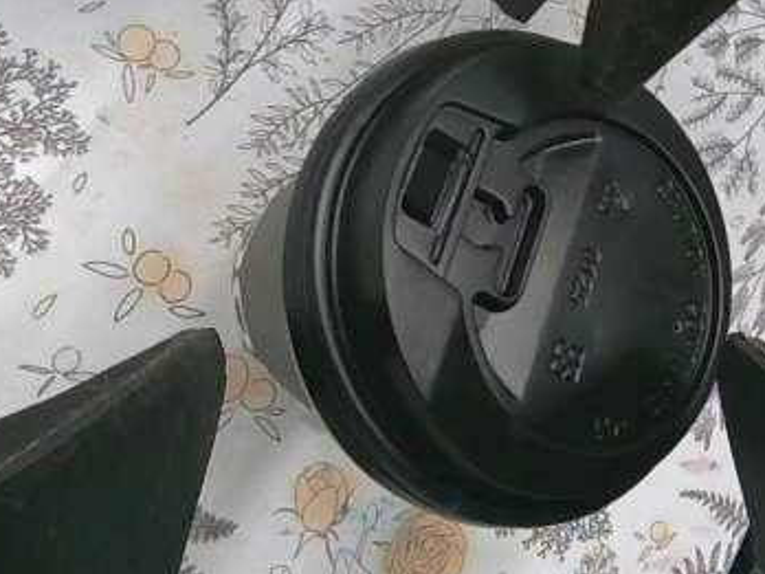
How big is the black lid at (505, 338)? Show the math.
Real size ≈ 8.3 cm
Edge pixels: (505, 34), (505, 522)
Size in the image = 522 − 34 = 488 px
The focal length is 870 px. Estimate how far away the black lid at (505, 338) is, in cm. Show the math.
Depth = focal length × real size / size in the image = 870 × 8.3 / 488 = 14.8 cm
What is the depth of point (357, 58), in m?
0.262
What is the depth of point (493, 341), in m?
0.140
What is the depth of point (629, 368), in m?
0.154
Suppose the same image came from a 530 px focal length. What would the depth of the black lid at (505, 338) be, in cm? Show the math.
Depth = focal length × real size / size in the image = 530 × 8.3 / 488 = 9.0 cm
